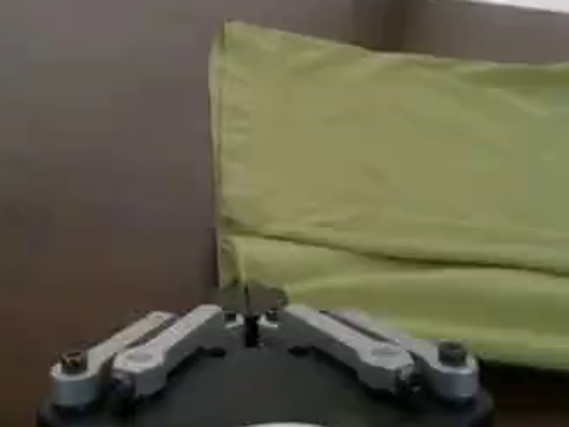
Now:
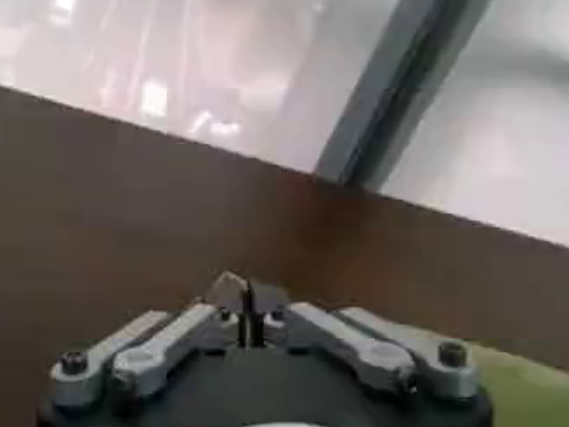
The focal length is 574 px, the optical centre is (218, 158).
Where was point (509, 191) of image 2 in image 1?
[541, 1]
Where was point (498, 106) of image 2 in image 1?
out of view
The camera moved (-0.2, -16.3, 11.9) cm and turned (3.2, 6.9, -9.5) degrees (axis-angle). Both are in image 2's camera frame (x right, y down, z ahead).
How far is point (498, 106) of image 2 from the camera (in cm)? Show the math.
Match in image 1: out of view, so can't triangulate
Estimated depth ≈ 74.3 cm
